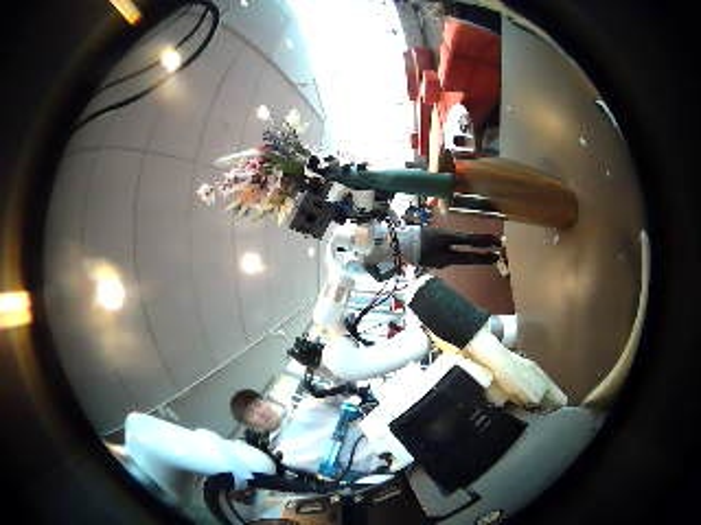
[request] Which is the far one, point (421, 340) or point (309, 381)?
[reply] point (309, 381)
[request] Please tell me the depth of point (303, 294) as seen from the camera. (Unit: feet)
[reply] 10.6
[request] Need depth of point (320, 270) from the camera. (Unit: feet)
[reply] 12.7
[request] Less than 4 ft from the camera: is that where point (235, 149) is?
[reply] No
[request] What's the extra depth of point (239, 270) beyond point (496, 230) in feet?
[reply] 1.7
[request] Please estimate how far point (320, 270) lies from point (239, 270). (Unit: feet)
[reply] 7.1
